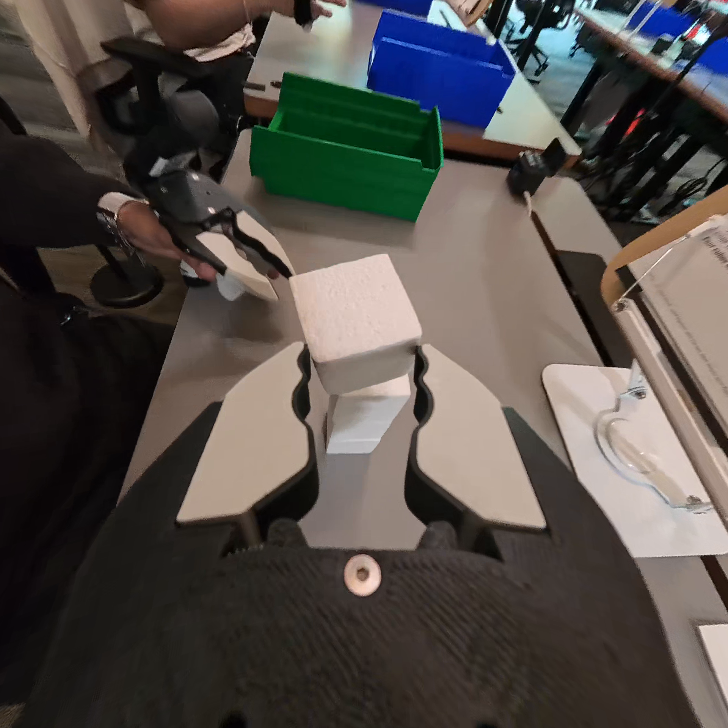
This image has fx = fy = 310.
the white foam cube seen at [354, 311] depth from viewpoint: 13 cm
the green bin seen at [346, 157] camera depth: 45 cm
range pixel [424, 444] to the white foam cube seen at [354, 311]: 7 cm
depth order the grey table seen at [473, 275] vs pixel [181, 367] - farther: The grey table seen at [473, 275]
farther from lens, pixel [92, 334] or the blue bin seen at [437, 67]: The blue bin seen at [437, 67]
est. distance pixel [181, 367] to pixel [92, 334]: 14 cm
